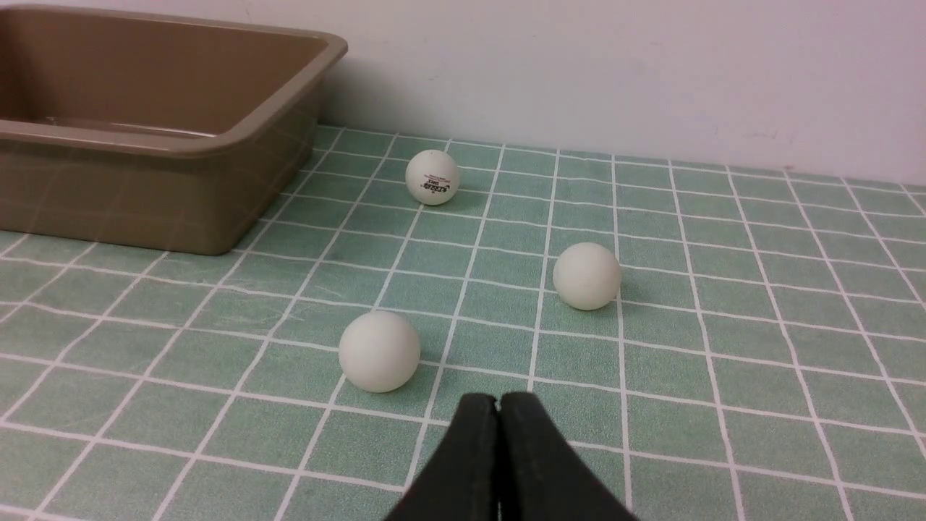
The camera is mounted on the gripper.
The ball at pixel x=587, y=268 has a width of 39 mm.
